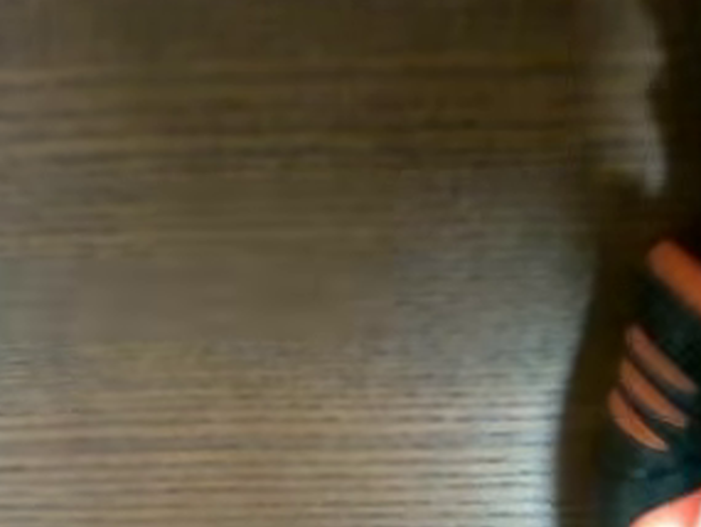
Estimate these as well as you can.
Depth to the spot at pixel (40, 89), please. Use cm.
=> Approximately 10.6 centimeters.
Depth to the spot at pixel (35, 464), please. Use cm.
=> Approximately 12.6 centimeters.
Depth to the spot at pixel (222, 144), please. Use cm.
=> Approximately 10.6 centimeters.
Depth to the spot at pixel (606, 45), please. Use cm.
=> Approximately 9.8 centimeters.
Depth to the spot at pixel (6, 510), please. Use cm.
=> Approximately 13.0 centimeters.
